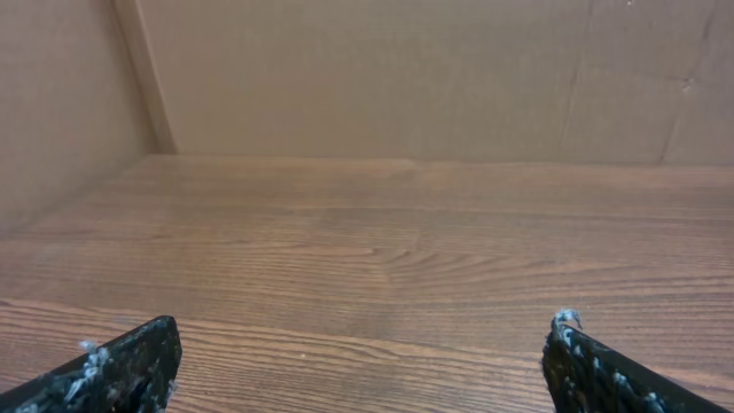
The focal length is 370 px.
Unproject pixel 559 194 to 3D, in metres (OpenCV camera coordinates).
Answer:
(0.253, -0.017, 0.492)

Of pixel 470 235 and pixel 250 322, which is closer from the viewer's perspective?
pixel 250 322

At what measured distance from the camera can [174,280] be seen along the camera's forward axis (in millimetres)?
381

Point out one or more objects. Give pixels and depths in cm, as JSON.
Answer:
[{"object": "brown cardboard wall", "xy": [436, 79], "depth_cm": 55.9}]

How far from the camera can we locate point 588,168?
0.555 metres

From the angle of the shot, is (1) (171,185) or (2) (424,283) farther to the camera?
(1) (171,185)

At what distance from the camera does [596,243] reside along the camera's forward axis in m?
0.396

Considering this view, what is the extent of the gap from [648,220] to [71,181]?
80.6 centimetres

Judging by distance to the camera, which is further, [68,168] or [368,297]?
[68,168]

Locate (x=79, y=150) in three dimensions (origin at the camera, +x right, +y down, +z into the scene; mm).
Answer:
(-459, -89, 587)

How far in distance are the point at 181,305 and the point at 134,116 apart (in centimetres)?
49.2

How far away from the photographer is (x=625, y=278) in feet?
1.143

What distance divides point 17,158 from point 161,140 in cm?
22.4

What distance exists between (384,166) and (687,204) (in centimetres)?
39.9

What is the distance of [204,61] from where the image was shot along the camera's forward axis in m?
0.611

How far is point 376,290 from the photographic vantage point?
352 mm

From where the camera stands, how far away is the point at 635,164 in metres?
0.558

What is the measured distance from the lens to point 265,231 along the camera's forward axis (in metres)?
0.452
